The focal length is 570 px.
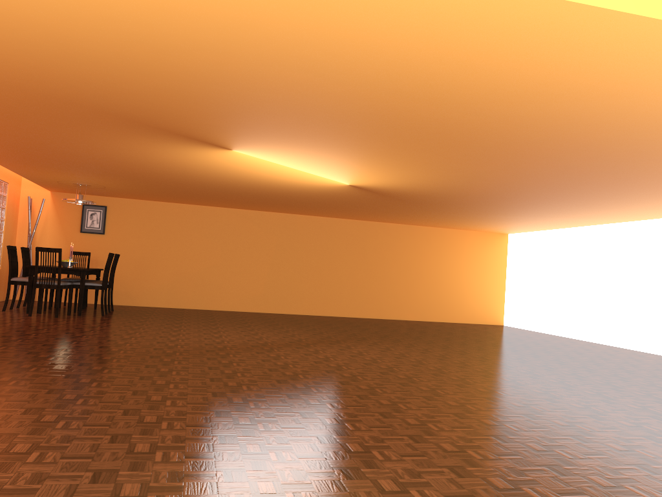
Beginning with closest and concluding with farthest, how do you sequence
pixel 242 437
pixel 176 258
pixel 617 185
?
pixel 242 437 → pixel 617 185 → pixel 176 258

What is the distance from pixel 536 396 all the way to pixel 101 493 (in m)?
2.92

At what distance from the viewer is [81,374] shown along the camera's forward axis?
348cm

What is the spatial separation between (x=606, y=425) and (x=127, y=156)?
4608mm

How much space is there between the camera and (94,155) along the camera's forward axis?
562 centimetres

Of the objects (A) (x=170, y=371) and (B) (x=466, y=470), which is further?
(A) (x=170, y=371)

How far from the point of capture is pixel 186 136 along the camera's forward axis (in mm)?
4526

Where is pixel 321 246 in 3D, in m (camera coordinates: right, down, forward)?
(-0.16, -0.03, 9.96)

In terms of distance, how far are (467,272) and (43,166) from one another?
23.6ft

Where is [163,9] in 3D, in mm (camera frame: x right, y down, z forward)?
(-668, -955, 2293)

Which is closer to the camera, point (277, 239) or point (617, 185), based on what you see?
point (617, 185)

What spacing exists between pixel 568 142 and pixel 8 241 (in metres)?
7.90

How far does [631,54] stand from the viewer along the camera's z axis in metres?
2.41

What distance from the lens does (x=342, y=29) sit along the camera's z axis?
236 centimetres

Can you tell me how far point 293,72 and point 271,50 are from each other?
292mm

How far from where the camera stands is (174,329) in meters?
6.30

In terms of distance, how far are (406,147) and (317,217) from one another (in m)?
5.66

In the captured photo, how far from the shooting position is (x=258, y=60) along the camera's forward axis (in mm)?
2777

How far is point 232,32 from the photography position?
97.4 inches

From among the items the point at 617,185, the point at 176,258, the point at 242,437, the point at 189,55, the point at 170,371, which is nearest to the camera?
the point at 242,437

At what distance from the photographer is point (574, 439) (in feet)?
8.98

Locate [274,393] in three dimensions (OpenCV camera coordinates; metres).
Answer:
(-0.33, 0.84, 3.31)
